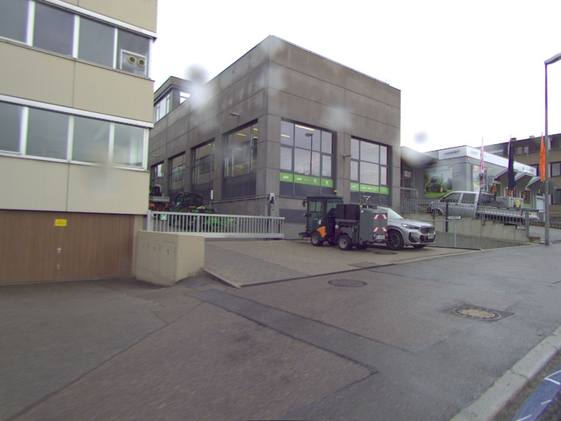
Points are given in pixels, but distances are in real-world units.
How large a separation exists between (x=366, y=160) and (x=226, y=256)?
40.4 feet

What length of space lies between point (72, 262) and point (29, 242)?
4.25 feet

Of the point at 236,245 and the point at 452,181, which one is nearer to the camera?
the point at 236,245

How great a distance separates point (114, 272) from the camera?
467 inches

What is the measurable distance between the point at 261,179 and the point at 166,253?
7.78m

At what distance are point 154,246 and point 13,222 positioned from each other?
15.3ft

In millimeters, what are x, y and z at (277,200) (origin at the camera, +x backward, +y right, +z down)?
(-15796, -123, -455)

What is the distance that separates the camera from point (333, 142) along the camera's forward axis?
18411 millimetres

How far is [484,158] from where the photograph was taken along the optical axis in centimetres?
2705

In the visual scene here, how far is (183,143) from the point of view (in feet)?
79.0

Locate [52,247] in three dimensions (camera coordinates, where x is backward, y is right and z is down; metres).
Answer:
(-10.82, -7.14, 1.11)

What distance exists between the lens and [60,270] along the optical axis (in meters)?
10.9

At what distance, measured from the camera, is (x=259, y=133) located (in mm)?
16065

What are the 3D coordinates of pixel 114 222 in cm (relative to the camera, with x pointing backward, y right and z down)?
(-1192, -569, 40)

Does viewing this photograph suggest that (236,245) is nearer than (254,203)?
Yes

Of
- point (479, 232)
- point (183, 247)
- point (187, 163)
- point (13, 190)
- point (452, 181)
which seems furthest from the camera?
point (452, 181)

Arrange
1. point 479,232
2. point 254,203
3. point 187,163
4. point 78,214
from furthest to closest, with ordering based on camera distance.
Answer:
point 187,163 → point 479,232 → point 254,203 → point 78,214

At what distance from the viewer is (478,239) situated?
17.4 metres

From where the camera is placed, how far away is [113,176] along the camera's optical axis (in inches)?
464

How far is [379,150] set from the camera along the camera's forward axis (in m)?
20.6

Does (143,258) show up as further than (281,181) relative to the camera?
No

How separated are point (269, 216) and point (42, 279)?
8539 millimetres

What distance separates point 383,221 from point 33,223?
11134 millimetres
